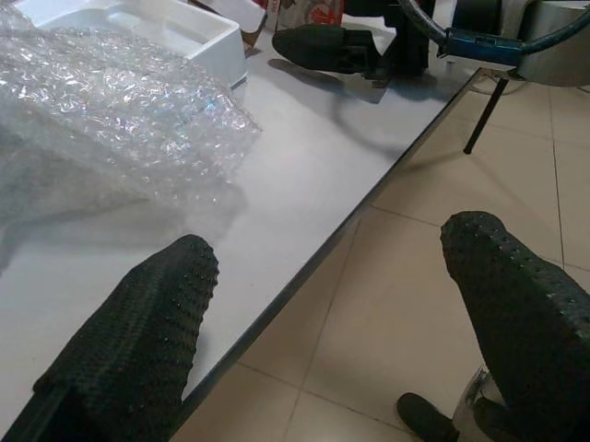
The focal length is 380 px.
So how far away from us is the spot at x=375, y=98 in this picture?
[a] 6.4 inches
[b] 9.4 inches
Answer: b
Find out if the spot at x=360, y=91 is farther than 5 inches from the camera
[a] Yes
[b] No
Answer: a
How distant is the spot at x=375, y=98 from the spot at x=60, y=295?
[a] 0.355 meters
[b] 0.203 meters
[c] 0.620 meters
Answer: b
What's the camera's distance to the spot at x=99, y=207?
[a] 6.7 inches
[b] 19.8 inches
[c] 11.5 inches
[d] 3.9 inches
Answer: a
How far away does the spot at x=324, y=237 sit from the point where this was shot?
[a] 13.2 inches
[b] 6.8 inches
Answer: b
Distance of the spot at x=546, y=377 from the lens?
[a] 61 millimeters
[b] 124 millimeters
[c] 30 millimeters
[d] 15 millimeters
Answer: a
